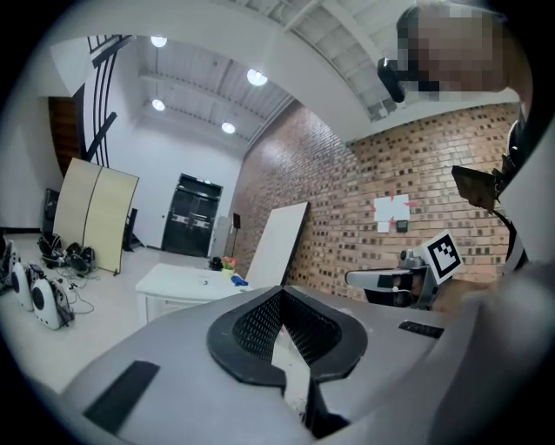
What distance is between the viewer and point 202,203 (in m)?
5.304

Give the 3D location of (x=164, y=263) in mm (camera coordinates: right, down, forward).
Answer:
(-3299, 1204, 3103)

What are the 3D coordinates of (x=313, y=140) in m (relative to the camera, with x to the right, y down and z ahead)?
(0.605, -1.385, 1.968)

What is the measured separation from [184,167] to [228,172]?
6.516ft

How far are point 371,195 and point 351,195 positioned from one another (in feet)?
0.680

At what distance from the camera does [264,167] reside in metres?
3.532

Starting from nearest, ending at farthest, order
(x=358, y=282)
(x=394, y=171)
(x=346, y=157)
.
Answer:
(x=358, y=282) → (x=394, y=171) → (x=346, y=157)

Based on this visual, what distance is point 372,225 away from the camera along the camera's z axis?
100.9cm

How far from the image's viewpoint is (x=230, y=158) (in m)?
5.914

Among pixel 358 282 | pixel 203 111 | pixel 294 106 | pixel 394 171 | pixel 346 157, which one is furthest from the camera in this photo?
pixel 203 111

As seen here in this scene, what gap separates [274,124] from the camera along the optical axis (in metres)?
3.950

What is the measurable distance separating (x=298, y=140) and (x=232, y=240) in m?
3.573

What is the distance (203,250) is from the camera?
17.245ft

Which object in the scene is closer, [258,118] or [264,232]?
[264,232]

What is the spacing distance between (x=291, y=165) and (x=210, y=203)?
4536 millimetres

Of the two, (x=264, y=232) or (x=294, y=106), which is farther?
(x=294, y=106)

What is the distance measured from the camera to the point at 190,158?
15.944 feet

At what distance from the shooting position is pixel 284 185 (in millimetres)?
2420

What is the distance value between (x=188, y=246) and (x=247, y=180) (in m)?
3.709

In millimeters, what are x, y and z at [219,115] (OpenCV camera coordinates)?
(-2590, -4742, 4614)

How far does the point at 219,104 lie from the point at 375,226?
20.137 ft

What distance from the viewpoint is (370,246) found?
0.994m

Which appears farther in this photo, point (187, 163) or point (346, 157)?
point (187, 163)
